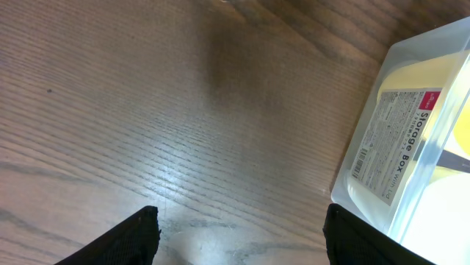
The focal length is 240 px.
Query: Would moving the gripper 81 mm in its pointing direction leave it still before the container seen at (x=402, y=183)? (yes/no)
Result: No.
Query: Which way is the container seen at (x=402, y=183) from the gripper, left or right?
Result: Right.
